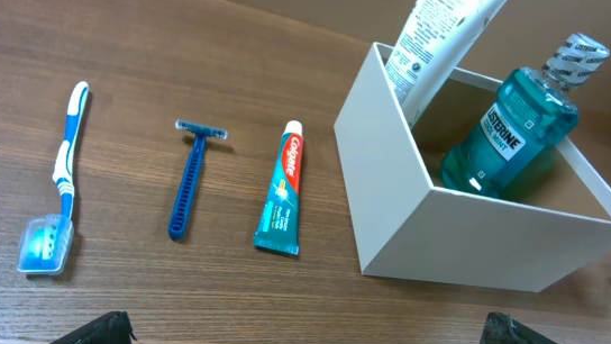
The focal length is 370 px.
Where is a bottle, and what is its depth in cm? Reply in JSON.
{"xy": [530, 117], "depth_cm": 30.7}
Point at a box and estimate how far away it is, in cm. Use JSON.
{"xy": [438, 234], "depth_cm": 24.8}
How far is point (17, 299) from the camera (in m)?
0.200
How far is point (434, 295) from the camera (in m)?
0.297
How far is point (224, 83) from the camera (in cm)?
39.5
